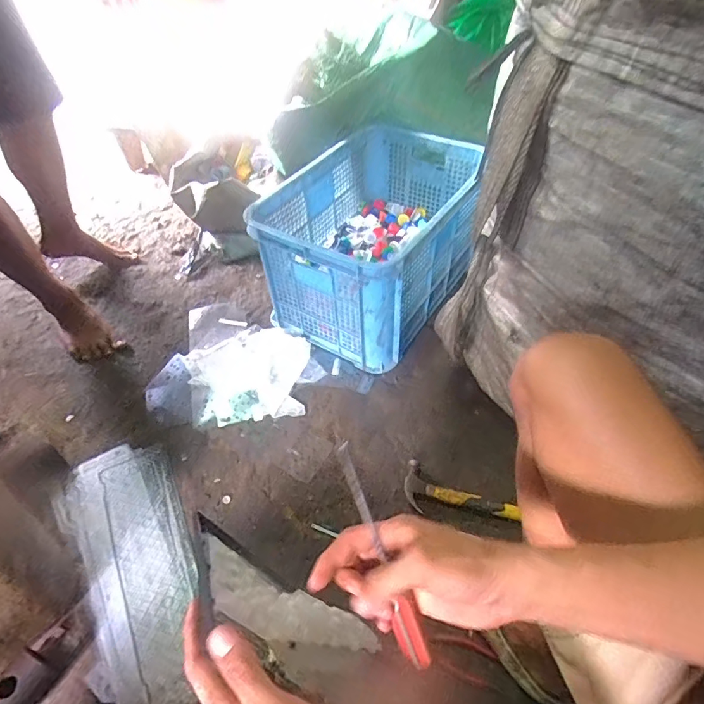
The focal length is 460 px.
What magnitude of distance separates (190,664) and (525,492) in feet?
1.132

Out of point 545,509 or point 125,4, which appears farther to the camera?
point 125,4

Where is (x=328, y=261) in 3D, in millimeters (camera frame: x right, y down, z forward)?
(-42, -167, 840)

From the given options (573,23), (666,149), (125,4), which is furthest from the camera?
(125,4)

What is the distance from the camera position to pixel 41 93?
0.867 meters

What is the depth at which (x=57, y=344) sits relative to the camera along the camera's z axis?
1059mm

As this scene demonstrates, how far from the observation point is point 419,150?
1100 millimetres

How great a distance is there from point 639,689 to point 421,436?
1.819ft

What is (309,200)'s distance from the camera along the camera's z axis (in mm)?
1046

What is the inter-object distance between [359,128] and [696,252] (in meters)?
0.850

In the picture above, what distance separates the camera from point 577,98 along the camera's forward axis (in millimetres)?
489

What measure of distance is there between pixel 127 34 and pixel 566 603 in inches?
100.50

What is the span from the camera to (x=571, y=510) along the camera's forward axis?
1.398 ft

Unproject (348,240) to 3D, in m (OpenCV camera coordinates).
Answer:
(-0.009, -0.286, 1.173)

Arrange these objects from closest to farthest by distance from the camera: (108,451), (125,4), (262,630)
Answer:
(262,630)
(108,451)
(125,4)

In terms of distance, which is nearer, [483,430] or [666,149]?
[666,149]

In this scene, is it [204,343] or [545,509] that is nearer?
[545,509]

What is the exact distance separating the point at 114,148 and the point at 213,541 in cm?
166.1

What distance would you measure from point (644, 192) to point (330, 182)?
0.761 metres

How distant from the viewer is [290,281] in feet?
3.124

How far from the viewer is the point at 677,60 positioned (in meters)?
0.389

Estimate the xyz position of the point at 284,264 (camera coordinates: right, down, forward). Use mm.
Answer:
(-135, -175, 916)

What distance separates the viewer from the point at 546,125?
0.536 metres
